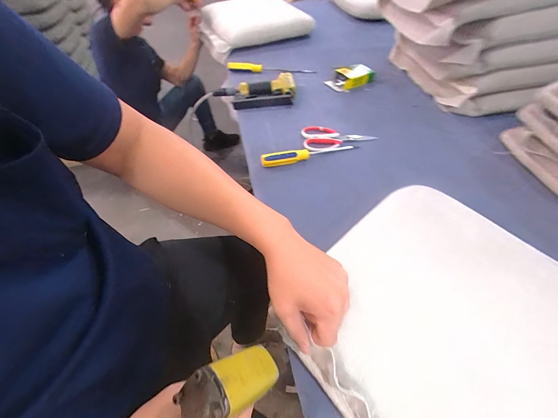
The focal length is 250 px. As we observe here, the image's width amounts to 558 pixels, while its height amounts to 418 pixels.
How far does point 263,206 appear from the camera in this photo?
330mm

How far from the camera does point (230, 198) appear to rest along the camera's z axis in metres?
0.322

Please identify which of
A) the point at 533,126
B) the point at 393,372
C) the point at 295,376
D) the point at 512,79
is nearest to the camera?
the point at 393,372

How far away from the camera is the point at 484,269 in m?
0.373

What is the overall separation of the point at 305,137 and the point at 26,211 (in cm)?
56.6

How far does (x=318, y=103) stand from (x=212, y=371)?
2.549 ft

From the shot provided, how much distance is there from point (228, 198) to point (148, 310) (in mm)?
216

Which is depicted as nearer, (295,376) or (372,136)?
(295,376)

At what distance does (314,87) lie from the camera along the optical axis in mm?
861

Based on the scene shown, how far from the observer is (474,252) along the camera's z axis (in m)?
0.386

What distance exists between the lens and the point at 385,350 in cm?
32.2

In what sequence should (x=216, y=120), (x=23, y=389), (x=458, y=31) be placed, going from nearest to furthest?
(x=23, y=389) < (x=458, y=31) < (x=216, y=120)

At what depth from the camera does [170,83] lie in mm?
1478

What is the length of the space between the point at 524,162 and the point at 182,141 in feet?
2.544

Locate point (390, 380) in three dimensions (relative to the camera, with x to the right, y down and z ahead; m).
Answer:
(0.134, 0.206, 0.304)

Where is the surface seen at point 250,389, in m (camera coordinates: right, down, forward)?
(-0.025, 0.158, 0.221)

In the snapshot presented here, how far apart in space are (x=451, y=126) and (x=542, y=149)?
22.4 centimetres

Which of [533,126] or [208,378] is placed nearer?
[208,378]

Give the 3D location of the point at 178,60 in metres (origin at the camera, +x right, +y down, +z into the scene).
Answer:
(-0.553, -0.819, 1.389)

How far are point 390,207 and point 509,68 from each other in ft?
2.088

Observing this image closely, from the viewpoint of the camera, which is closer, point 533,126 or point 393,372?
point 393,372

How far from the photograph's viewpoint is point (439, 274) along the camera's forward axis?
1.215 feet

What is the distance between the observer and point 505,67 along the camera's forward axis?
69.4cm
